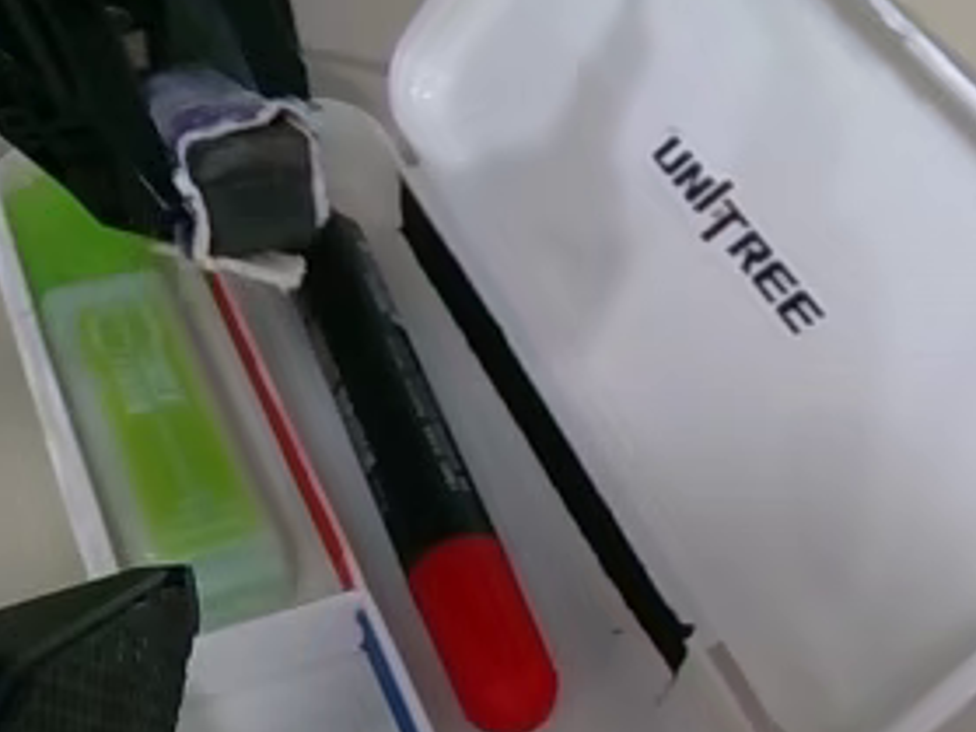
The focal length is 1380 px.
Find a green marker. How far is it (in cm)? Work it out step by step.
Location: (176, 488)
Opposite edges: (78, 427), (204, 374)
Span in pixels = sqrt((204 - 78)^2 + (427 - 374)^2) = 137 px
Physical span: about 2.5 cm
Distance from the camera = focal length * physical span / span in pixels = 1380 * 2.5 / 137 = 25.2 cm
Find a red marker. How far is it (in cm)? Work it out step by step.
Location: (456, 565)
Opposite edges: (376, 499), (463, 462)
Span in pixels = sqrt((463 - 376)^2 + (499 - 462)^2) = 95 px
Physical span: about 1.7 cm
Distance from the camera = focal length * physical span / span in pixels = 1380 * 1.7 / 95 = 24.7 cm
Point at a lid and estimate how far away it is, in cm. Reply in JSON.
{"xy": [883, 394], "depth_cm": 22.2}
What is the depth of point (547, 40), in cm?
28.5
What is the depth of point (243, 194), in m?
0.200
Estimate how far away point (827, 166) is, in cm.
23.6
